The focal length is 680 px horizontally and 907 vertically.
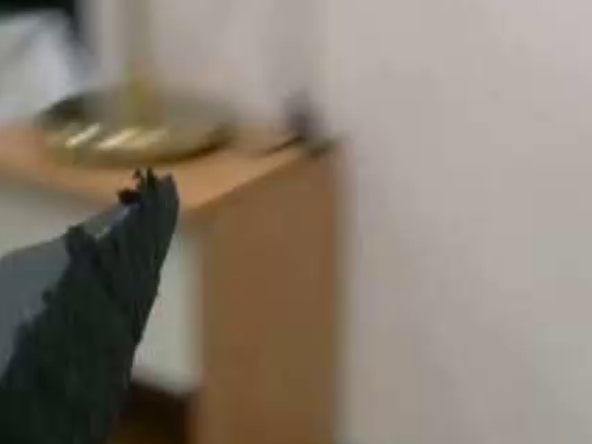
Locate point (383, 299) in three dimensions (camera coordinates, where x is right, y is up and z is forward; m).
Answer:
(0.134, -0.087, 1.010)

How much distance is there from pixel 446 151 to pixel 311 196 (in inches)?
7.50

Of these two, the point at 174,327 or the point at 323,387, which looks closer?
the point at 174,327

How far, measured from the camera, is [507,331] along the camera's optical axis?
91.9cm

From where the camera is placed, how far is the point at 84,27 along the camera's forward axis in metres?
1.212

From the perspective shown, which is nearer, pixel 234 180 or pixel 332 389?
pixel 234 180

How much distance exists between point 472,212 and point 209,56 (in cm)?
45.7

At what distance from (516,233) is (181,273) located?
438mm

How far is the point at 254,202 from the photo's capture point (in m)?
0.808

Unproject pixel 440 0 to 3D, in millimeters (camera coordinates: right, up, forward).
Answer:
(194, 222, 887)

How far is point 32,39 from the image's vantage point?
3.721 feet

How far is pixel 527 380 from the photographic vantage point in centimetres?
91.7

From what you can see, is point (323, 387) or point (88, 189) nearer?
point (88, 189)

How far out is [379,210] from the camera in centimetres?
98.9

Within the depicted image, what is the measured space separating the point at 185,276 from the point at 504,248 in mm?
425

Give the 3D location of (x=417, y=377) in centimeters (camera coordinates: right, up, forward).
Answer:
(18.3, -17.4, 100.7)

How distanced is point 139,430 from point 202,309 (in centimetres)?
42.0

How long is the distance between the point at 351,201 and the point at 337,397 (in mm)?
229

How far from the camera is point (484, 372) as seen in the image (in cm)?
94.8

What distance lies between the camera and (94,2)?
1193mm

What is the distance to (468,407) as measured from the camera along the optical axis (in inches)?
38.21
